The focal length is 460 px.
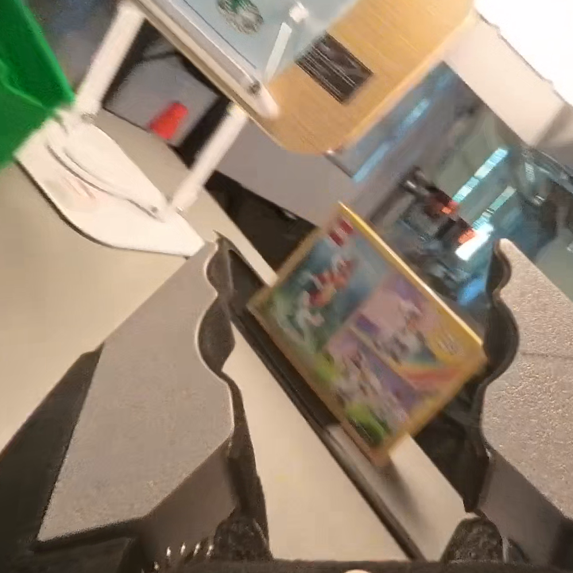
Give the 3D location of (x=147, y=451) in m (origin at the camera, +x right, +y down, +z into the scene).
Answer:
(-0.020, 0.025, 0.076)

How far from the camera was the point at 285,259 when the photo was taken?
3.678 m

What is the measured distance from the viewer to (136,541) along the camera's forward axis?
6.5 cm

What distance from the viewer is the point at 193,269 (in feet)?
0.397

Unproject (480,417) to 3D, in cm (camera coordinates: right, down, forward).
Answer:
(3.3, 2.1, 7.2)

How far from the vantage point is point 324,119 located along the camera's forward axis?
0.385m

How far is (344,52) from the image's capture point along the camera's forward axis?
0.389m

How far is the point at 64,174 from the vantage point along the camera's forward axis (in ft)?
1.391

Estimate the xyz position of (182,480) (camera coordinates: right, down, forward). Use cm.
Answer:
(-1.4, 2.8, 7.0)

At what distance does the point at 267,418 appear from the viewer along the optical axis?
0.350 m

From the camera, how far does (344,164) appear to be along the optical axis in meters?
4.908

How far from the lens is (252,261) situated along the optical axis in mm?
603
